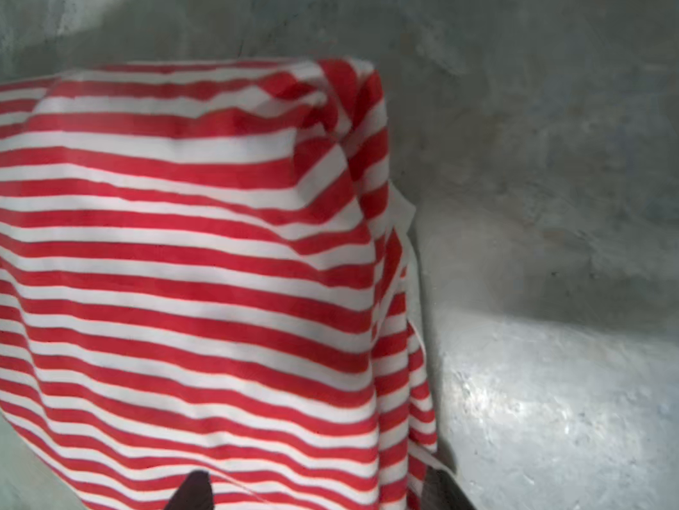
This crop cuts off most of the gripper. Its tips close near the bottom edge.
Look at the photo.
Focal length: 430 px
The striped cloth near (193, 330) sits 0.049 meters from the gripper's fingertips.
